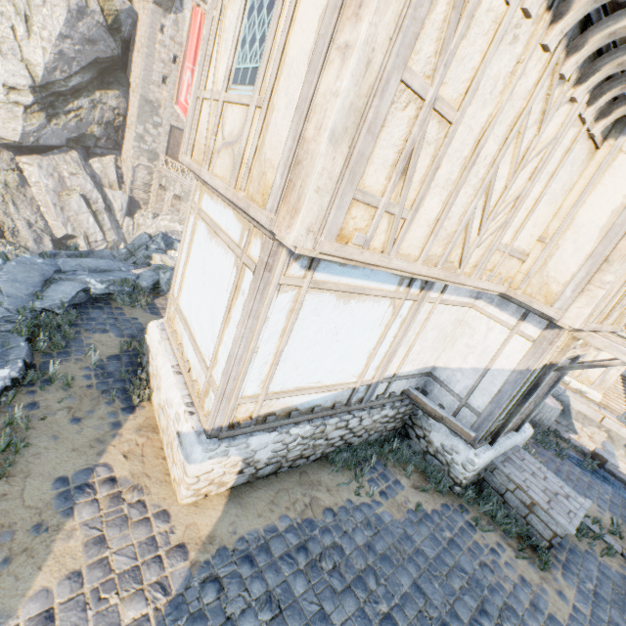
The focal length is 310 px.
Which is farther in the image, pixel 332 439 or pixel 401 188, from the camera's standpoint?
pixel 332 439

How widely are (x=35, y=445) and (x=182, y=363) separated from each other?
7.02ft

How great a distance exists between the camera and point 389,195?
114 inches

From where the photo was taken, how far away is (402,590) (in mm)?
4434

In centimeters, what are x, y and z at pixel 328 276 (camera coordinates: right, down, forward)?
(19, -46, 388)

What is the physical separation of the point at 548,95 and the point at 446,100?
1626 millimetres

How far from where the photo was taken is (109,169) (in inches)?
1131

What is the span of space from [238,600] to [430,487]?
4.08 meters

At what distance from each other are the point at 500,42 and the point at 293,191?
2212 millimetres

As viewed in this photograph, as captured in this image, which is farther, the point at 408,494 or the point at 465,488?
the point at 465,488

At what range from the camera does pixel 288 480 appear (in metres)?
5.32

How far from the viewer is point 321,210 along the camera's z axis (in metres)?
2.67

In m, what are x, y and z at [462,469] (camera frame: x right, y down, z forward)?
(3.00, 3.14, 6.30)

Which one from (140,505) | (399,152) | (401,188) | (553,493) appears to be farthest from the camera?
(553,493)

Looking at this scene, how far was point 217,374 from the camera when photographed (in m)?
4.20

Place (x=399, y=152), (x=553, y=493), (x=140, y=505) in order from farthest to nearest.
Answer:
1. (x=553, y=493)
2. (x=140, y=505)
3. (x=399, y=152)

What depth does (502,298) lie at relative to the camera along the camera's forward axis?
19.9 ft

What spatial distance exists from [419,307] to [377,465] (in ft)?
11.1

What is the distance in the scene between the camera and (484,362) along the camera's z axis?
627 centimetres

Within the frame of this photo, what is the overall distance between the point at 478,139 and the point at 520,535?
23.6ft

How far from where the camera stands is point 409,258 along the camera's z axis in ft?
11.8

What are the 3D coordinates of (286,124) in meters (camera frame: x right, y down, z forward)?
(-0.24, -1.69, 2.81)

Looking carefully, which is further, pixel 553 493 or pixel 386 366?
pixel 553 493
